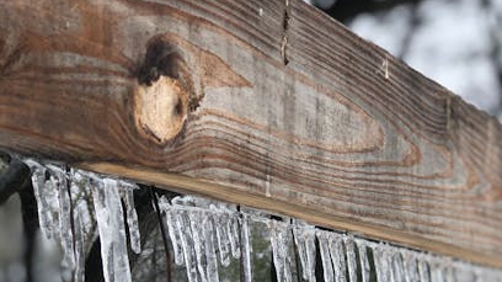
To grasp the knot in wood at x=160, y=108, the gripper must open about 0.028 m.
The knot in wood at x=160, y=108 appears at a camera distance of 0.684 m.
